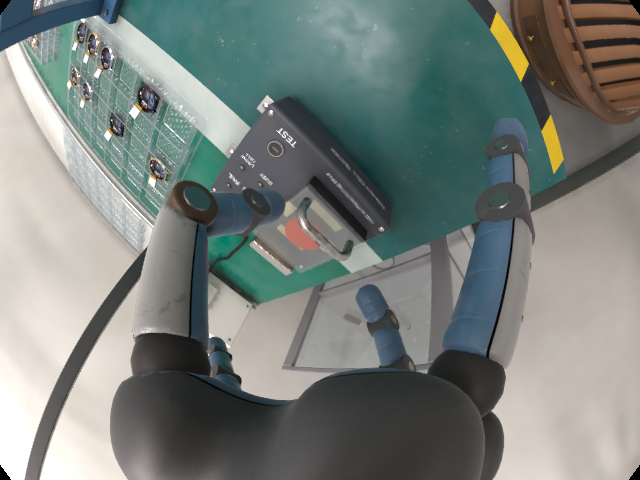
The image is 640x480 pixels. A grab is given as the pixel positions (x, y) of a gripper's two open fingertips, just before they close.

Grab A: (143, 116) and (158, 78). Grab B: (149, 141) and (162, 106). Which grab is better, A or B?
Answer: A

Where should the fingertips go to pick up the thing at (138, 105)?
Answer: [[143, 75], [155, 119]]

